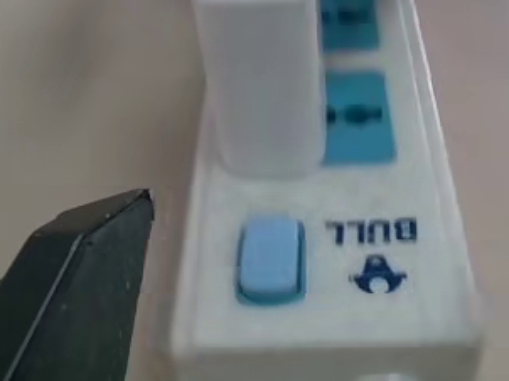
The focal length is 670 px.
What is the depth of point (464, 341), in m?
0.12
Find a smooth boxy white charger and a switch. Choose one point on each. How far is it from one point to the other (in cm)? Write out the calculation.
Smooth boxy white charger: at (257, 34), depth: about 12.0 cm
Switch: at (268, 262), depth: about 12.5 cm
Difference in the image plane: about 4.2 cm
Depth difference = 12.5 - 12.0 = 0.5 cm
Total distance = sqrt(difference in the image plane^2 + depth difference^2) = sqrt(4.2^2 + 0.5^2) = 4.2 cm
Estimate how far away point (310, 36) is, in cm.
12.4
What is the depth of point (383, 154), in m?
0.15
